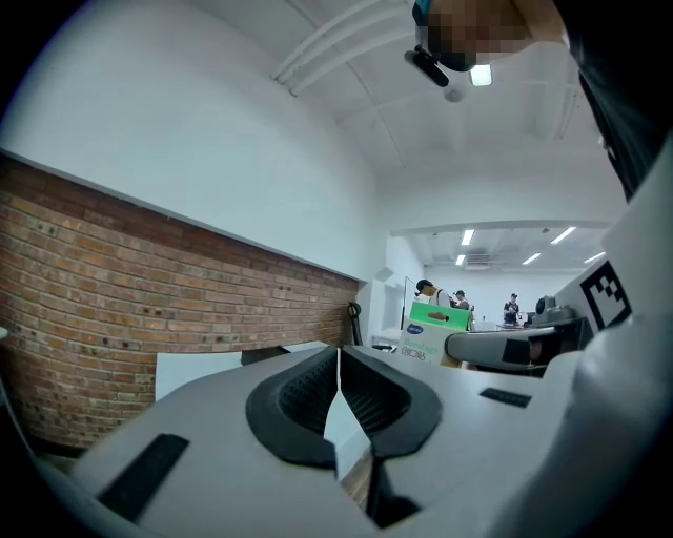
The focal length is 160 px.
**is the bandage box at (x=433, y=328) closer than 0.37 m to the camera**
Yes

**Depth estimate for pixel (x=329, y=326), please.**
About 1.50 m

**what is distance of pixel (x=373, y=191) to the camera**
About 2.10 m

